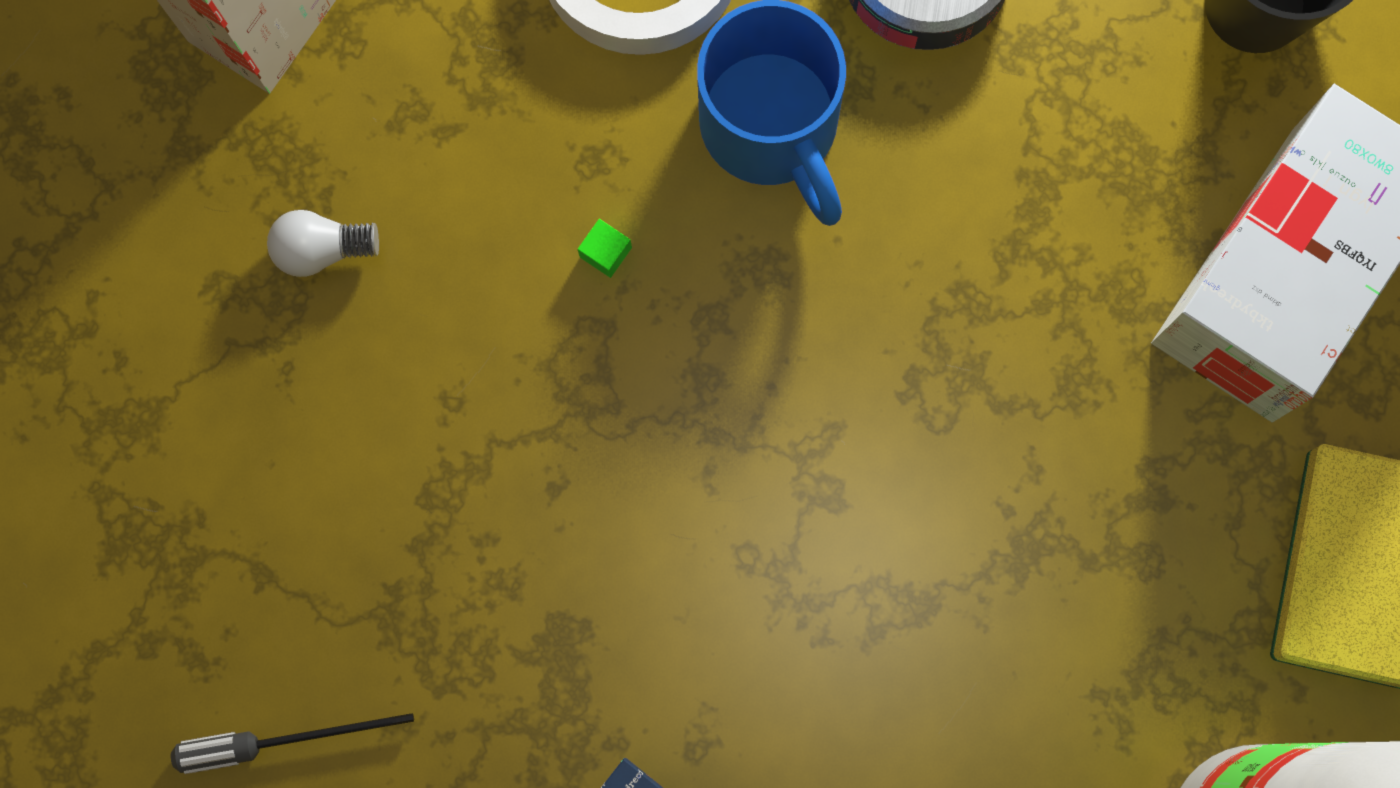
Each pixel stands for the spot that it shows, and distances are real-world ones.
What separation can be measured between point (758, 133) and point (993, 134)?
11.7 centimetres

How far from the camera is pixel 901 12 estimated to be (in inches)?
41.56

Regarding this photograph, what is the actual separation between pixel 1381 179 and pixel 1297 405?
11.0cm

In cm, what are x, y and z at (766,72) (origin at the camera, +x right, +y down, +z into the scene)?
(3.3, -16.0, 108.4)

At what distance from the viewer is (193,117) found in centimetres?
108.8

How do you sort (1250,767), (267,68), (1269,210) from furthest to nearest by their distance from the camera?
(267,68) → (1269,210) → (1250,767)

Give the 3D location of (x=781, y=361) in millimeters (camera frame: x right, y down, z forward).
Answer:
(40, -16, 1064)

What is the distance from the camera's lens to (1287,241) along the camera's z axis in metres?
0.993

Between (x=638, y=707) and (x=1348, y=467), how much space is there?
1.166 ft

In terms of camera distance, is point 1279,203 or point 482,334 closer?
point 1279,203

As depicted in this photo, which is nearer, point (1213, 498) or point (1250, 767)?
point (1250, 767)

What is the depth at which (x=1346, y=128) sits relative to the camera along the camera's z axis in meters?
1.001

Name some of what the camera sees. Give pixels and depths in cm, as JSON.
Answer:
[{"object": "block", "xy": [604, 248], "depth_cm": 105.5}, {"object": "box", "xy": [1296, 261], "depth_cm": 99.1}]

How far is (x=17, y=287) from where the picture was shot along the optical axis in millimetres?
1074

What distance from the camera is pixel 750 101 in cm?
108.1

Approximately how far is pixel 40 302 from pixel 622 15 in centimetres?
32.0

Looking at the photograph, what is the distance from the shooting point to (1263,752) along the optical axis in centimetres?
94.6

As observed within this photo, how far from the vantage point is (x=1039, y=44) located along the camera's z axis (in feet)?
3.572
